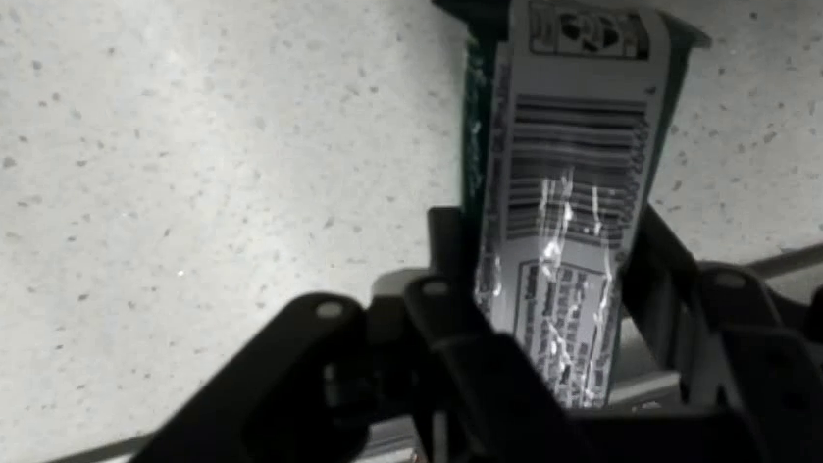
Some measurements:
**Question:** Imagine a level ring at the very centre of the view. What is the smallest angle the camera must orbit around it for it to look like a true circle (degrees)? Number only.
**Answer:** 31

